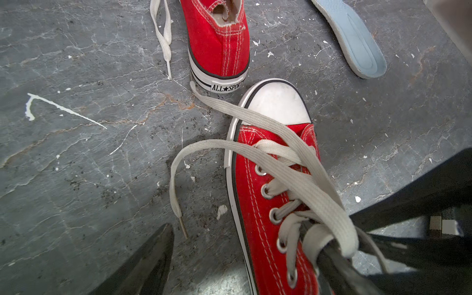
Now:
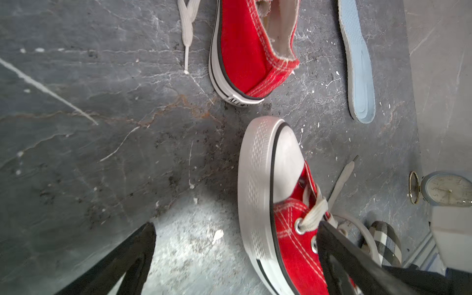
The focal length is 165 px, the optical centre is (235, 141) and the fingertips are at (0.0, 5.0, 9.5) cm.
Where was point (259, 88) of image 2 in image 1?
[225, 62]
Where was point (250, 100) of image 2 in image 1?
[228, 80]
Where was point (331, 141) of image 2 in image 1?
[338, 104]
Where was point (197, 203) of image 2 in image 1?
[194, 181]
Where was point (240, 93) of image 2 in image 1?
[216, 76]
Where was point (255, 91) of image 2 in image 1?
[224, 67]
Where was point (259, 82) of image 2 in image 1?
[222, 56]
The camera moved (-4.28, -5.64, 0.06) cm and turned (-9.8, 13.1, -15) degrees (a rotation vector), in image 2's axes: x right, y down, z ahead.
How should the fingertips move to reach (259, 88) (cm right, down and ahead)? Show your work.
Match in image 1: (225, 62)
Lens distortion: small
With the camera's turn undone = (225, 62) rotated by (9.8, -13.1, 15) degrees = (211, 16)
Disparity in y = 16 - 88 = -72 px
Pixels from centre = 16 - 141 = -125 px
Depth = (focal length · move down - pixels from centre · move ahead) / disparity = (165 · (-5.64) - (-125) · 0.06) / (-72) = (-930.6 - (-7.5)) / (-72) = -923.1 / (-72) = 12.8 cm
Right of the camera ≈ 1.8 cm
Down from the camera ≈ -3.8 cm
From the fingertips = (right, down, depth) - fingertips = (1.8, -3.8, 12.8) - (0.0, 5.0, 9.5) = (1.8, -8.8, 3.3) cm
Between the fingers? no
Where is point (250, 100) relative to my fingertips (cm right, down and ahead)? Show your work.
Match in image 1: (228, 80)
Lens distortion: small
With the camera's turn undone = (228, 80) rotated by (9.8, -13.1, 15) degrees = (209, 39)
Disparity in y = 39 - 100 = -61 px
Pixels from centre = 39 - 141 = -102 px
Depth = (focal length · move down - pixels from centre · move ahead) / disparity = (165 · (-5.64) - (-102) · 0.06) / (-61) = (-930.6 - (-6.12)) / (-61) = -924.48 / (-61) = 15.2 cm
Right of the camera ≈ 1.4 cm
Down from the camera ≈ -3.5 cm
From the fingertips = (right, down, depth) - fingertips = (1.4, -3.5, 15.2) - (0.0, 5.0, 9.5) = (1.4, -8.5, 5.7) cm
Between the fingers? no
